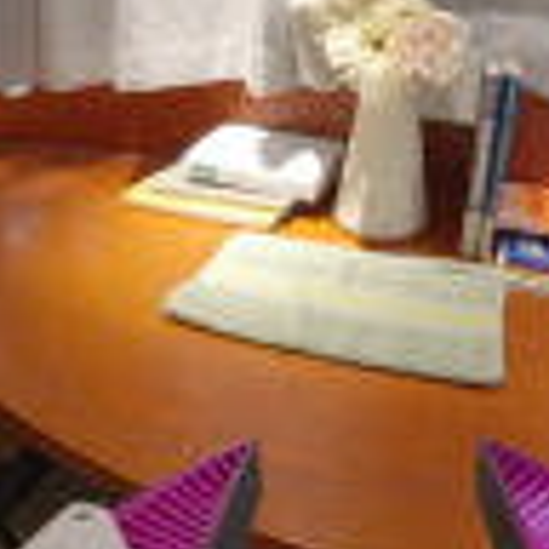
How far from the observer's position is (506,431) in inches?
14.69

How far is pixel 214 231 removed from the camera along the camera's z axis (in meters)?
0.695

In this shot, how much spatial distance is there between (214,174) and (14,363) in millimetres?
411

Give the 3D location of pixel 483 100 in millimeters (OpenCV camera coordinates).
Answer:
(232, -199, 508)

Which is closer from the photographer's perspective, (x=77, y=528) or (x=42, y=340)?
(x=77, y=528)

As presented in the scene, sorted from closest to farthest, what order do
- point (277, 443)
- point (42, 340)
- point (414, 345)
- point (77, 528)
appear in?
1. point (77, 528)
2. point (277, 443)
3. point (414, 345)
4. point (42, 340)

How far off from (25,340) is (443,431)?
1.441ft

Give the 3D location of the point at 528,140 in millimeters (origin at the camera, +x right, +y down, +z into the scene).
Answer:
(376, -202, 662)

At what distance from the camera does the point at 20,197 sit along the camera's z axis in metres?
0.861

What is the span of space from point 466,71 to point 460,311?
34.7cm

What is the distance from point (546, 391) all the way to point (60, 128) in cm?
111.3

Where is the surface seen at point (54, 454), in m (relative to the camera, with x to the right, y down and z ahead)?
(-0.208, 0.164, 0.406)

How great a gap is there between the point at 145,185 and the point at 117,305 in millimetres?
291

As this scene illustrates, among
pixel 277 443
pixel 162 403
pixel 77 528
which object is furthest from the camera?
pixel 162 403

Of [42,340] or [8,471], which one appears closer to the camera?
[42,340]

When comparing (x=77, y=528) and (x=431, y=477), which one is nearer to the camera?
(x=77, y=528)

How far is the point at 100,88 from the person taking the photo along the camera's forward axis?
972 mm

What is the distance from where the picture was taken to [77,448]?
38.5 cm

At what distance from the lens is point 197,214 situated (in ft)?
2.380

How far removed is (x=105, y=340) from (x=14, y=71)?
79.0cm

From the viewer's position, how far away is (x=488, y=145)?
1.731ft

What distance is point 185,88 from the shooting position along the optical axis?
87.8 centimetres

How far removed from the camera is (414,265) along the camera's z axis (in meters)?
0.578
